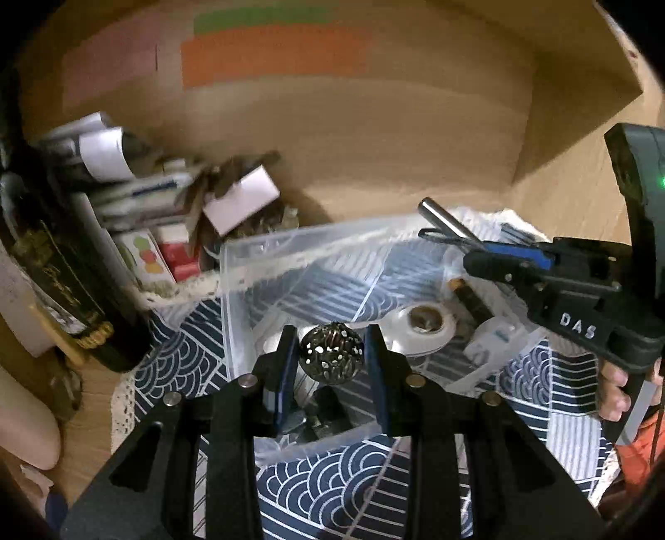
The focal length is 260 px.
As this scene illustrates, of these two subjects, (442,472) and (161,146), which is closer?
(442,472)

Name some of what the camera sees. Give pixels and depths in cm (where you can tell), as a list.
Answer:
- dark wine bottle (54, 283)
- perforated bronze metal ball (331, 352): 11.2 cm
- white tape roll (424, 322): 18.4 cm
- clear plastic bin (233, 299)

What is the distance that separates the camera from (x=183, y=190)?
0.569 ft

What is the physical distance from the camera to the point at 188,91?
0.191 meters

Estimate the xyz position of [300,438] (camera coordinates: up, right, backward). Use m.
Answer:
(-0.116, -0.022, -0.148)

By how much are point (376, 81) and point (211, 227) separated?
24.7 cm

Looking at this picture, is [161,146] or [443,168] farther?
[443,168]

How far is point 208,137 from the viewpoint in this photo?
23.5 centimetres

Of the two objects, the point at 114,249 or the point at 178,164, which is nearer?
the point at 114,249

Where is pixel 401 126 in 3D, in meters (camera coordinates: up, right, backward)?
(0.184, 0.089, -0.284)

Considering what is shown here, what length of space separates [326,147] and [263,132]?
0.257ft

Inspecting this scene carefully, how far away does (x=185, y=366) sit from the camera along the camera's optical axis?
17.8 cm

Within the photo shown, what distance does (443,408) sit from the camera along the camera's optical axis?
0.064m

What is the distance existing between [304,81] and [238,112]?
80 millimetres

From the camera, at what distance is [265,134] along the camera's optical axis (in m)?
0.254

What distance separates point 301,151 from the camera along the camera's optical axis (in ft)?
0.917

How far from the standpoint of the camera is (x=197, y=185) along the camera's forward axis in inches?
7.95

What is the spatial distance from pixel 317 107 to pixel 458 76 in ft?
0.665
